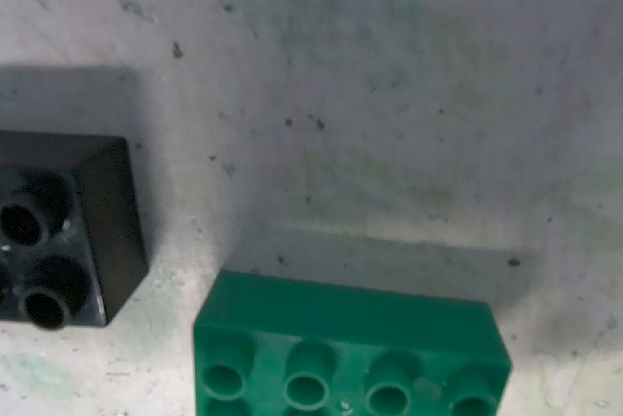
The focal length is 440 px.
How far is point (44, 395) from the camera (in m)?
0.13
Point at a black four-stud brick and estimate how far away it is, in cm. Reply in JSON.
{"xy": [19, 228], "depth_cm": 8.0}
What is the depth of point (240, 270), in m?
0.11
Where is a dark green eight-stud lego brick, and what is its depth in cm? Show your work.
Pixel: (348, 381)
Endpoints: (194, 360), (501, 398)
Apparent size = sqrt((501 - 194)^2 + (398 - 360)^2) = 309 px
Physical size ≈ 6.2 cm
Distance = focal length * physical size / apparent size = 440 * 6.2 / 309 = 8.8 cm
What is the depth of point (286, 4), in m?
0.08
